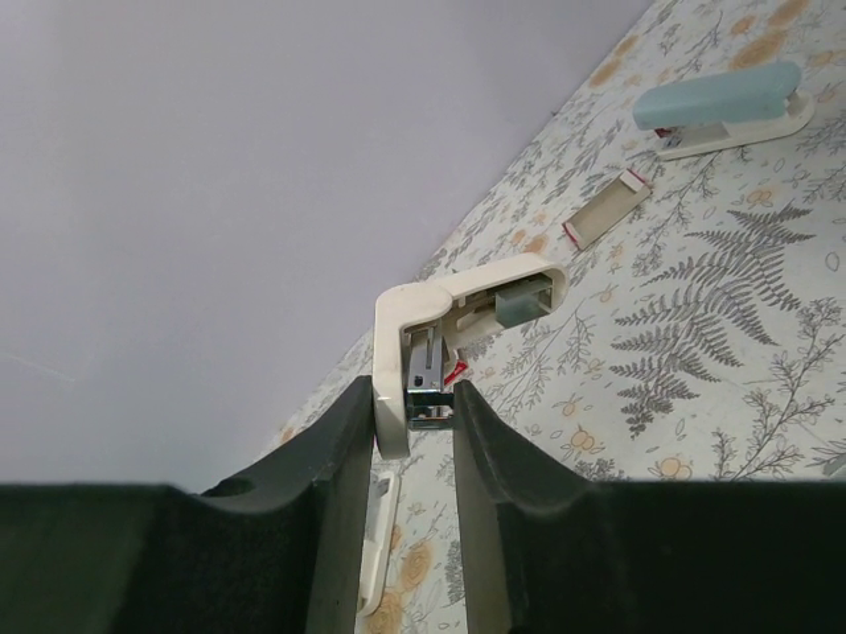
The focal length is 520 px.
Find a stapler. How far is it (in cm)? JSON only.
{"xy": [747, 106], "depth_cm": 31.5}
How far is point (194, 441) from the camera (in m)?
0.657
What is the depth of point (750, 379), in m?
0.247
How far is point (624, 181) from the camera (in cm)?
40.8
